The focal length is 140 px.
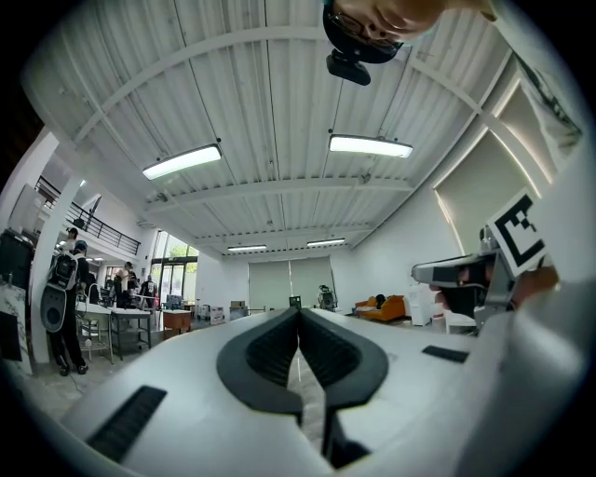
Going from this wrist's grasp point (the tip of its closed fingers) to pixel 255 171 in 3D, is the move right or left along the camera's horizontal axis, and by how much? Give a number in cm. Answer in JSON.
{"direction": "left", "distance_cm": 65.2}

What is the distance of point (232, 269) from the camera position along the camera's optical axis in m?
4.836

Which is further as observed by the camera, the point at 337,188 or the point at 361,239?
the point at 361,239

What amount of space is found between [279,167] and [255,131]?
0.674 m

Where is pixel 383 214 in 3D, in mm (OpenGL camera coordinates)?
(2418, 643, -3517)

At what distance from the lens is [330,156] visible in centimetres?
194.0

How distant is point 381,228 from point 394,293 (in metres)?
2.015

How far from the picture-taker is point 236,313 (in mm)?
4467

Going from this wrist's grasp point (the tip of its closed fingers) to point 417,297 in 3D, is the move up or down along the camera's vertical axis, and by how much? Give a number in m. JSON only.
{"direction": "down", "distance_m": 1.198}

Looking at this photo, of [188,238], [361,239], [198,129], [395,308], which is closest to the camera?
[198,129]

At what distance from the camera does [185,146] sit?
140.9 centimetres

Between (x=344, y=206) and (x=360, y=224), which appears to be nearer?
(x=344, y=206)

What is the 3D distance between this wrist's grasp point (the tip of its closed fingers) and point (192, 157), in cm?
197.6

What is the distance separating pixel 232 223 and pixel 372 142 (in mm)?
3373

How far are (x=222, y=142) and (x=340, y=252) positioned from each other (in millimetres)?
5040

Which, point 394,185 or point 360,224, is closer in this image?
point 394,185

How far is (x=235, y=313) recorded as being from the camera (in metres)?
4.466

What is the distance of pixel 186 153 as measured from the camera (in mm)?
1234

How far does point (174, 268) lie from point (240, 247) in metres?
3.265

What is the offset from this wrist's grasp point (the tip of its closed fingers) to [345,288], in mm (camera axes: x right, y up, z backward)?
(1866, -1852, -4847)

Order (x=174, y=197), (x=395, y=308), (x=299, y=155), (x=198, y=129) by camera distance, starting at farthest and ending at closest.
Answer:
(x=395, y=308)
(x=174, y=197)
(x=299, y=155)
(x=198, y=129)

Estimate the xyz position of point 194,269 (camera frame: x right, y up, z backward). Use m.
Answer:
(-3.822, -1.199, -4.535)

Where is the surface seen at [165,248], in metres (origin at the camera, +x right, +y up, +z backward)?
(-5.361, -0.430, -4.523)

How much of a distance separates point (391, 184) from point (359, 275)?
12.224 ft

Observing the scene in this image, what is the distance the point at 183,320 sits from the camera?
261.5 cm

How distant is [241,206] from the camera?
2837mm

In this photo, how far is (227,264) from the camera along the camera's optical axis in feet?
15.963
